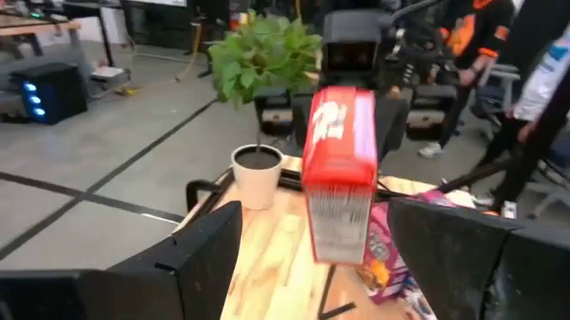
Does the direction the gripper faces take it within 0.8 centimeters of the red cereal box seen at 339,155? (yes/no) -> No
how much further forward from the gripper tips to the red cereal box seen at 339,155 -> 3.6 centimeters
